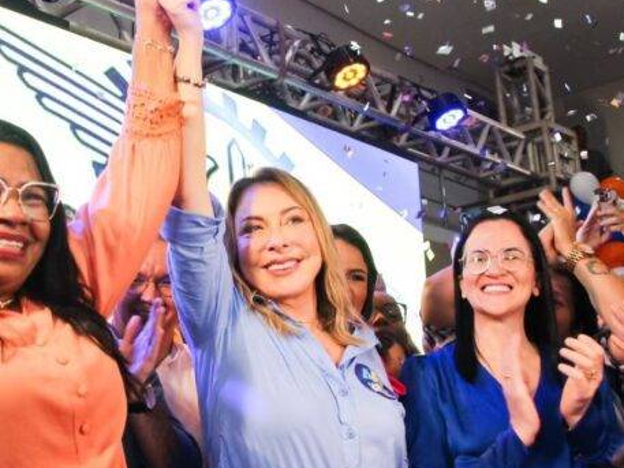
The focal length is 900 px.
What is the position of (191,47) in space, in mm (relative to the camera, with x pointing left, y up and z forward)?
(263, 409, 1954)

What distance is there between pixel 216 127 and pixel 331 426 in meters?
3.68

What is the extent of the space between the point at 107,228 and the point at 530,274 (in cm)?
134

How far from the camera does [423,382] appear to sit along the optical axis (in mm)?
2459

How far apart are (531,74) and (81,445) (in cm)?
802

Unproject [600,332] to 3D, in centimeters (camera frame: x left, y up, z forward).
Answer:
(-97, -34, 320)

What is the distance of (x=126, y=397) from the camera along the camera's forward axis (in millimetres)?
1599

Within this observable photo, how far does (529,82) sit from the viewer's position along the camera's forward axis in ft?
29.2

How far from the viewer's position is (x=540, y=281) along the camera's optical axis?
264cm

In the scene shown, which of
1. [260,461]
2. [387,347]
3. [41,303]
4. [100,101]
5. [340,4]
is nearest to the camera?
[41,303]

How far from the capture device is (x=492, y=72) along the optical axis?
964 centimetres

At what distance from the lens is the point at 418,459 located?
2.31m

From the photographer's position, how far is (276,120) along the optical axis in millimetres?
5952

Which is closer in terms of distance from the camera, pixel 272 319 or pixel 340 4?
pixel 272 319

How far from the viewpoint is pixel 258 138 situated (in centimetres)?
574

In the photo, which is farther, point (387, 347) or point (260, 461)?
point (387, 347)

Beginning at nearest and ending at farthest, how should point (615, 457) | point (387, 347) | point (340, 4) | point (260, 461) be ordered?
1. point (615, 457)
2. point (260, 461)
3. point (387, 347)
4. point (340, 4)

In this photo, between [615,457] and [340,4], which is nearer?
[615,457]

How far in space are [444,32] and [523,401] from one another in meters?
6.59

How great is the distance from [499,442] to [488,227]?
0.67 metres

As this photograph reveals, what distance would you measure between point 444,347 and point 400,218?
4177 millimetres

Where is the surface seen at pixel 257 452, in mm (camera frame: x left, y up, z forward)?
(114, -455, 1862)

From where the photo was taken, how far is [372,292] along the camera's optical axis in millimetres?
3319
